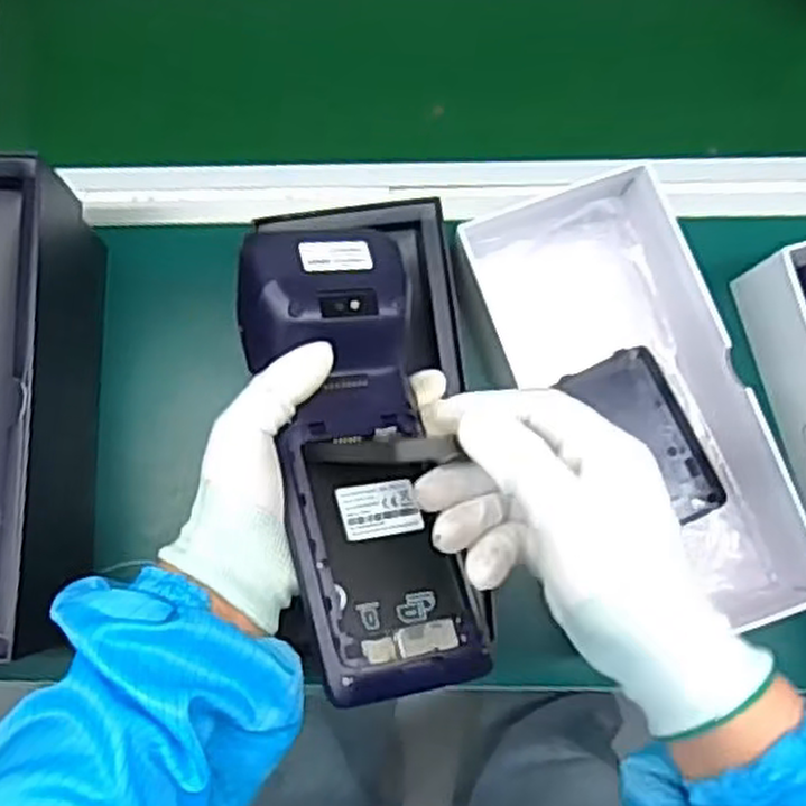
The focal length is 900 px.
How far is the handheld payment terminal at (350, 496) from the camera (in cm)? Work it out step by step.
Endpoints: (303, 228), (419, 693)
Actual size: about 23.0 cm
Apparent size = sqrt((419 - 303)^2 + (693 - 228)^2) = 479 px
Distance = focal length * actual size / apparent size = 900 * 23.0 / 479 = 43.2 cm
